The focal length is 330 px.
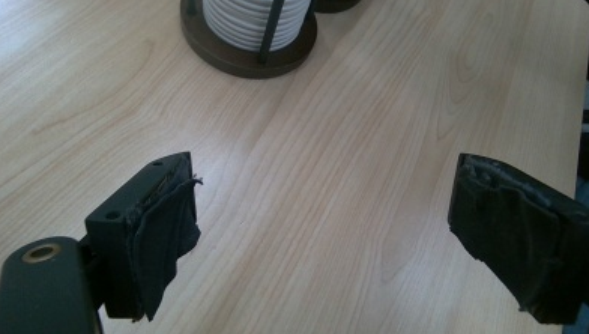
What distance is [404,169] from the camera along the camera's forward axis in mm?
244

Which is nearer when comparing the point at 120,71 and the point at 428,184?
the point at 120,71

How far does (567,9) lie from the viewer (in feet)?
1.332

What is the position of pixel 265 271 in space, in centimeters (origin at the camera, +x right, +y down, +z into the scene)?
(-1.7, 6.0, 18.9)

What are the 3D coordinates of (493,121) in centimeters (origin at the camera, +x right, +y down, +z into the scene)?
(17.7, -4.1, 29.0)

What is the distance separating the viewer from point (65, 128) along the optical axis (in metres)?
0.192

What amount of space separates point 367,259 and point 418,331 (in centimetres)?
5.1

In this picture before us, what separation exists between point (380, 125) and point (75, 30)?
0.752 ft

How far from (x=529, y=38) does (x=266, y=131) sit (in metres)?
0.329

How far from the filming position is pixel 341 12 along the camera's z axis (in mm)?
298

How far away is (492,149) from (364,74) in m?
0.125

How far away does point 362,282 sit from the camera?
0.201 meters

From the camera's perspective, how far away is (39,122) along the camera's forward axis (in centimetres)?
19.0

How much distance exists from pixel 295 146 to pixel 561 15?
400mm

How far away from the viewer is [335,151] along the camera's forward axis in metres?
0.235

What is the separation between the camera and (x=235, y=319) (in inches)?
6.88

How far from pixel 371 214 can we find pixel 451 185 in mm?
74

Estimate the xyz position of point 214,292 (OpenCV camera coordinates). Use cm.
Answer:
(-4.4, 6.9, 17.7)

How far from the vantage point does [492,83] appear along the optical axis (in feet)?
1.021

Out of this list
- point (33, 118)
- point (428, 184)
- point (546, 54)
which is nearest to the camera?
point (33, 118)

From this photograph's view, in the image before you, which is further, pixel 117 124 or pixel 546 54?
pixel 546 54

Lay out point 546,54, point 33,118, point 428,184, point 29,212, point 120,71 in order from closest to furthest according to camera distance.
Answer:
point 29,212 → point 33,118 → point 120,71 → point 428,184 → point 546,54

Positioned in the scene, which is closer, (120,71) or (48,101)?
(48,101)
